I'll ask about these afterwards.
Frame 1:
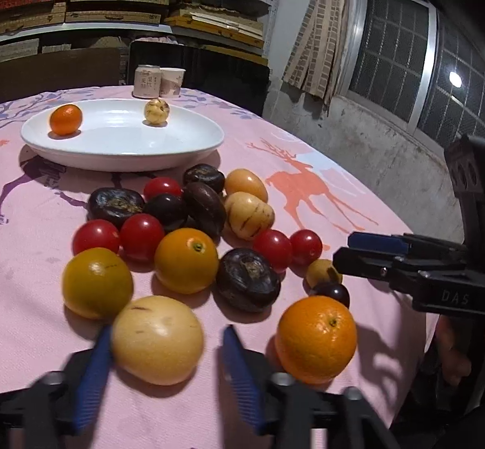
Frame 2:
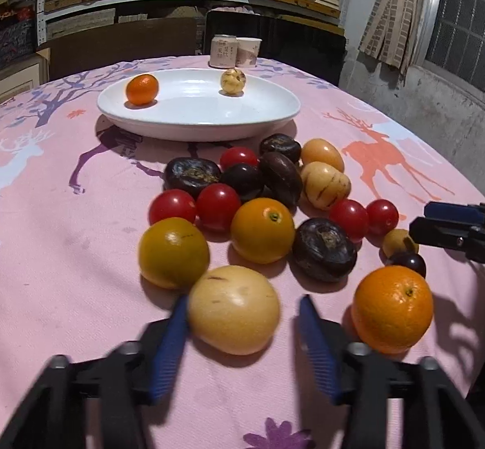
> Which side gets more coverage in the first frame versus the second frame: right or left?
Right
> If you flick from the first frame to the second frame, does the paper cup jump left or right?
Right
